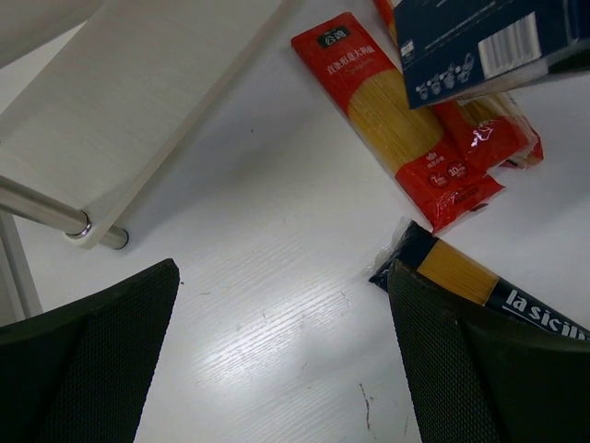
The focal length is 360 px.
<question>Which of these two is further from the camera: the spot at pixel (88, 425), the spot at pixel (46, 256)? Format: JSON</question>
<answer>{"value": "spot at pixel (46, 256)"}</answer>
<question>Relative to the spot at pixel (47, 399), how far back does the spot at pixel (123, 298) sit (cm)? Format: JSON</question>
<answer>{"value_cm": 3.0}</answer>
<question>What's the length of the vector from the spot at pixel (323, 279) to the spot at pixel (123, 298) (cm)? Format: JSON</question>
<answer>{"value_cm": 28.4}</answer>
